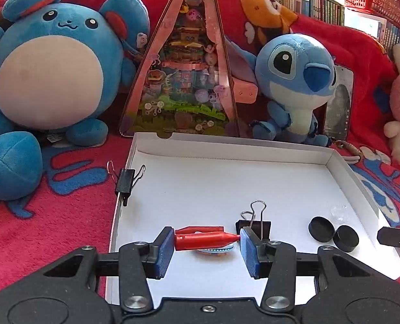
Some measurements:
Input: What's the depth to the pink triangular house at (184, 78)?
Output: That's 32.3 cm.
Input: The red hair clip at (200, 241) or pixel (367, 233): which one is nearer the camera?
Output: the red hair clip at (200, 241)
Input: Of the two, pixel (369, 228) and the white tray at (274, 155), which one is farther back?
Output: The white tray at (274, 155) is further away.
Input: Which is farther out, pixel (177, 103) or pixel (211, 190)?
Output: Farther: pixel (177, 103)
